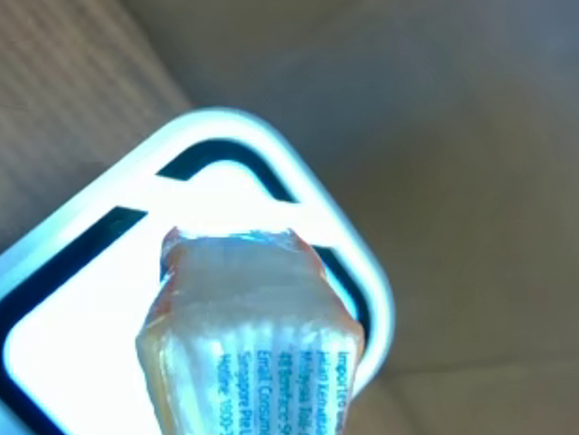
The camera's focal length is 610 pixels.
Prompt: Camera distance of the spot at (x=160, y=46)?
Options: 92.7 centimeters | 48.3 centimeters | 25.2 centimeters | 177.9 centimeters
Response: 25.2 centimeters

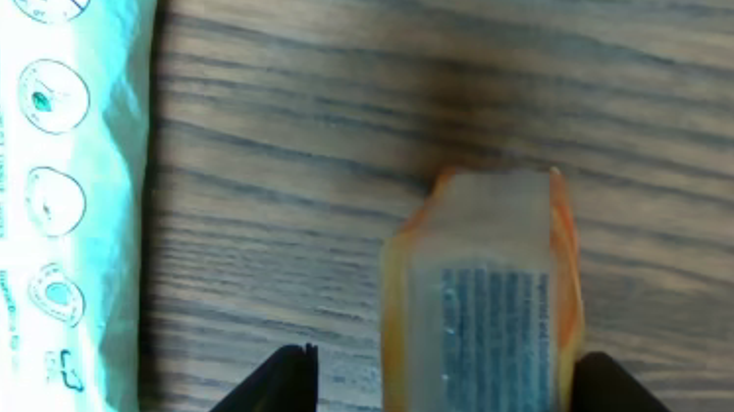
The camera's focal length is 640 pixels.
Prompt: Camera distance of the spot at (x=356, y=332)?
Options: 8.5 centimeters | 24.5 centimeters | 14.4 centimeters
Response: 14.4 centimeters

